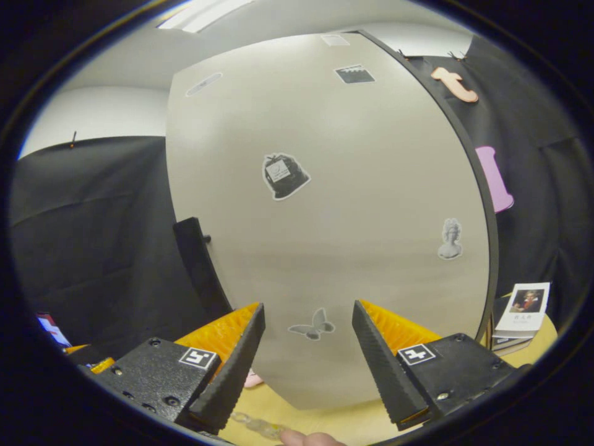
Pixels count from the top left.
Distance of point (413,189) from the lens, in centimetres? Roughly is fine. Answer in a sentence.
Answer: The distance from the camera to point (413,189) is 20 cm.
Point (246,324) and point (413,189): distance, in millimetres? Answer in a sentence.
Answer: The vector from point (246,324) to point (413,189) has a length of 226 mm.
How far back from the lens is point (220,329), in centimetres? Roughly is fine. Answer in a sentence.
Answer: The distance from the camera to point (220,329) is 10 cm.
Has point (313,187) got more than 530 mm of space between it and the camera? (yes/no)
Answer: no
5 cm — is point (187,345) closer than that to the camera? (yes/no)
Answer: no
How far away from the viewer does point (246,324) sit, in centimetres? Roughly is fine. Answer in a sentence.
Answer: Relative to the camera, point (246,324) sits at a depth of 11 cm.
